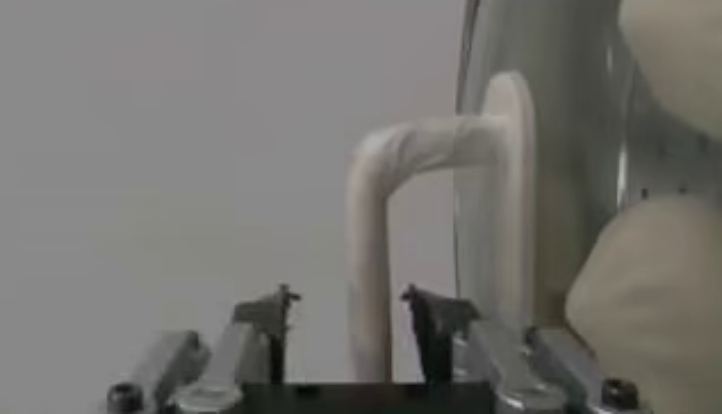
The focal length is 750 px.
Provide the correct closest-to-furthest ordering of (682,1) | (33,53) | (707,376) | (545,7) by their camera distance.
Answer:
(682,1) < (707,376) < (545,7) < (33,53)

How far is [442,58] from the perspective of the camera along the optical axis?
0.500 meters

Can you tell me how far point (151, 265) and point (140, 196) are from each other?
4.6 cm

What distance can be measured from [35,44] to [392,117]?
0.788 ft

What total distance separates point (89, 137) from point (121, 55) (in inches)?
2.28

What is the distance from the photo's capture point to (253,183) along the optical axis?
49.9cm

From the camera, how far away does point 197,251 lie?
50.0cm

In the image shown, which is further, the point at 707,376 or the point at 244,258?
the point at 244,258

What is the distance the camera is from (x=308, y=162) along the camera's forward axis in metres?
0.502

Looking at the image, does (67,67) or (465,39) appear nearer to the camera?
(465,39)

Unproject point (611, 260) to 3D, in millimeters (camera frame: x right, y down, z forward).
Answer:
(82, 17, 255)

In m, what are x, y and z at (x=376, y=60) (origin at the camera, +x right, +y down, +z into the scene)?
(0.010, -0.098, 0.496)

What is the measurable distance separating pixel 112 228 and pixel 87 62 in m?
0.111

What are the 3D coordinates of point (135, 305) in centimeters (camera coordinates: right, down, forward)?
(-15.1, 6.5, 49.8)

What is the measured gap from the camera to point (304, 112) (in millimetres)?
497

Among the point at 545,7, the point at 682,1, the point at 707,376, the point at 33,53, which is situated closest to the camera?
the point at 682,1

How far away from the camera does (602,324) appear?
0.251m

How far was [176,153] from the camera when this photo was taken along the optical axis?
1.607 ft

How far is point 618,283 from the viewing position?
0.249 m

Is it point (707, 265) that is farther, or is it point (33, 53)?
point (33, 53)

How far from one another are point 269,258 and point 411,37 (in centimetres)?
17.5

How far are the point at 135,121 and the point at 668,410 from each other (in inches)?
14.28

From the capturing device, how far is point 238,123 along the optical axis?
492 mm
